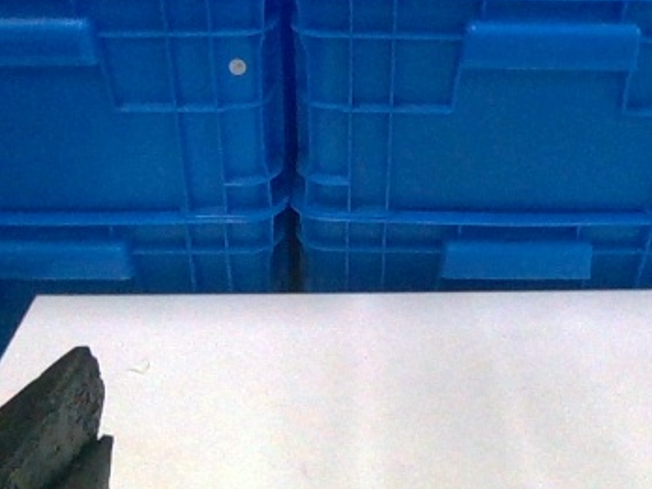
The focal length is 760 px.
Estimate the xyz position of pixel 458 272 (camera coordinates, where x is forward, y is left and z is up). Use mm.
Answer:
(527, -92, -19)

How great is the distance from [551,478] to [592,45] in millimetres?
245

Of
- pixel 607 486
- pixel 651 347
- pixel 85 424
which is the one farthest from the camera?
pixel 651 347

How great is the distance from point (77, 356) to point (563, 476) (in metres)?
0.358

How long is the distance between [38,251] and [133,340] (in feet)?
0.311

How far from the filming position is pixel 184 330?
1.654 ft

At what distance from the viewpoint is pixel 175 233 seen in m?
0.523

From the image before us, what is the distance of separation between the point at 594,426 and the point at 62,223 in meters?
0.359

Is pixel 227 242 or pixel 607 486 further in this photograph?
pixel 227 242

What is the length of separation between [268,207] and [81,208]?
0.126 metres

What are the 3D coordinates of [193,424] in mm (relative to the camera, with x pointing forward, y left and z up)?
(438, 75, -102)

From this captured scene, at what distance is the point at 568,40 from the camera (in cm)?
43.1

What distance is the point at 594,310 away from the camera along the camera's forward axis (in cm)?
51.3

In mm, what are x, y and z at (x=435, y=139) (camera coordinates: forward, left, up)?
(487, -71, 68)

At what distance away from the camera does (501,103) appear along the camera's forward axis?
0.470 metres

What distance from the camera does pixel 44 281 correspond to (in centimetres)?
55.0

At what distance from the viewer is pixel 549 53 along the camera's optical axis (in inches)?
17.18

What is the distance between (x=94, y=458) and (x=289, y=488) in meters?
0.313

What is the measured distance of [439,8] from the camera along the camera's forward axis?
0.432 meters

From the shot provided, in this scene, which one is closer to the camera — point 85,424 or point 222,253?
point 85,424

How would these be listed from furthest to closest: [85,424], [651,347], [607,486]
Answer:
[651,347], [607,486], [85,424]

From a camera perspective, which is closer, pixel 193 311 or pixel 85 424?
pixel 85 424

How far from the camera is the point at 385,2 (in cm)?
43.2
